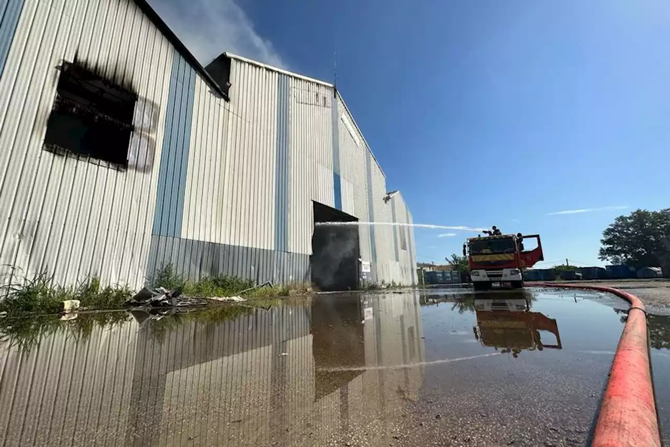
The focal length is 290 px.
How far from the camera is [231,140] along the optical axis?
10352 mm

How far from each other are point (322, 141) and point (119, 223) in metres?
10.4

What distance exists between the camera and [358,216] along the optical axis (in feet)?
58.6

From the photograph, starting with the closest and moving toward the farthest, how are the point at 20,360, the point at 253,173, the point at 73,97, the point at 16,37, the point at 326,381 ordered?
the point at 326,381 < the point at 20,360 < the point at 16,37 < the point at 73,97 < the point at 253,173

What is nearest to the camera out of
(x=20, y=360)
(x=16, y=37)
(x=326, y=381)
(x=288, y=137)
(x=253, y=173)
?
(x=326, y=381)

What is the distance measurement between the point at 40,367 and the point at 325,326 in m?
3.11

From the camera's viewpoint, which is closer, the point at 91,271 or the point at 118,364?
the point at 118,364

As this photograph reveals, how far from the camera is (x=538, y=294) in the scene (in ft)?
33.2

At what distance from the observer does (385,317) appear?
5.35 m

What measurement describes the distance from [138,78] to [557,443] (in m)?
10.3

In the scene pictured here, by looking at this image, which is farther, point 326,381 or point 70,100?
point 70,100

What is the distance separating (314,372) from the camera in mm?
2270

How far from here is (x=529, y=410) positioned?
1.55 metres

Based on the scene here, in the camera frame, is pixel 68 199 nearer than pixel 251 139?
Yes

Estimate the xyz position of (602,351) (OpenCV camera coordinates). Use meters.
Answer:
(2.45, 1.17, 2.68)

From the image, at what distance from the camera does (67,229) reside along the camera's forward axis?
20.1 ft

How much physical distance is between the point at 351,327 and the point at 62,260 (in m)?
6.08

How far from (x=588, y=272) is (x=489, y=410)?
4237 cm

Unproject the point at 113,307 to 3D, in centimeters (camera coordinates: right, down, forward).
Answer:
(-466, 177, 616)

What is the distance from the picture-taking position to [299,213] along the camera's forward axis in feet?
42.6

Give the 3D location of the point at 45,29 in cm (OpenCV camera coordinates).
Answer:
(-624, -419, 630)

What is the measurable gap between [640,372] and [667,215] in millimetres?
63801

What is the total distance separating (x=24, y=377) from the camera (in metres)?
2.12
